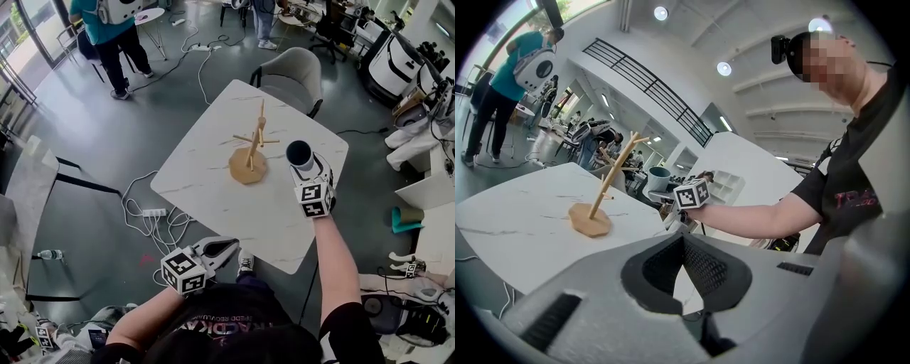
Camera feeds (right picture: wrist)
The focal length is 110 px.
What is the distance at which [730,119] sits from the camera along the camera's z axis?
434.4cm

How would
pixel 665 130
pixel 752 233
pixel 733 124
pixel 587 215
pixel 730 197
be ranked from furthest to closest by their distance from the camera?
pixel 733 124, pixel 665 130, pixel 730 197, pixel 587 215, pixel 752 233

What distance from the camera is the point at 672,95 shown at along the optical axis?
127.28 inches

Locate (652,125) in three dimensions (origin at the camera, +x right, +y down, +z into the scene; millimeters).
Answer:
(-1166, -2133, 3814)

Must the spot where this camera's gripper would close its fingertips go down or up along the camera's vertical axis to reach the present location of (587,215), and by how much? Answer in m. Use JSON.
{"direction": "down", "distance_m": 0.068}

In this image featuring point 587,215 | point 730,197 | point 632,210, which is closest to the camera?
point 587,215

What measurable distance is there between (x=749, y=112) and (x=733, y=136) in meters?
2.709

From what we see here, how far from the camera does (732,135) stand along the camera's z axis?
10.986 feet

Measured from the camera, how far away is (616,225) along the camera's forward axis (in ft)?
1.225

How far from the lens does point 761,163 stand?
2100 millimetres

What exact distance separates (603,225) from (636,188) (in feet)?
10.614

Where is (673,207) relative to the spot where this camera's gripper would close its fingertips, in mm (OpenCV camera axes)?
(-36, 35, 225)

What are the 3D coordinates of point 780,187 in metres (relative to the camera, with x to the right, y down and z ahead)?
(1.821, 0.141, 1.574)

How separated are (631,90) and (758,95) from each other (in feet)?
16.254

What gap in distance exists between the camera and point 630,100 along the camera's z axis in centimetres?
273.6

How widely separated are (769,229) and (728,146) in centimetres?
345.3

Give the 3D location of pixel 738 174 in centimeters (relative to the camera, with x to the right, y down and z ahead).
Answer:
(134.6, -14.3, 241.5)

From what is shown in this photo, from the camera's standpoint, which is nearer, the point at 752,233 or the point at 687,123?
the point at 752,233

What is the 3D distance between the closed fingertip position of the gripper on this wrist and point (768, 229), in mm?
243

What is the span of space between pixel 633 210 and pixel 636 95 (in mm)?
3765

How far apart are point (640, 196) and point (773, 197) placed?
3.042 m

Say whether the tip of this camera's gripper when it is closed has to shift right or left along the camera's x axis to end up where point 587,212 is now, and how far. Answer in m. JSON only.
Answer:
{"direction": "left", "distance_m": 0.346}

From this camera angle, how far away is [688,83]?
3300 millimetres

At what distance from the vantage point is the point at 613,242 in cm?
28.6

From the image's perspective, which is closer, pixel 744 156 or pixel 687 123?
pixel 744 156

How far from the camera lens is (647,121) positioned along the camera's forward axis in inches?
147.46

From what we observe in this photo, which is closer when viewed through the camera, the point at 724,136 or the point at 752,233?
the point at 752,233
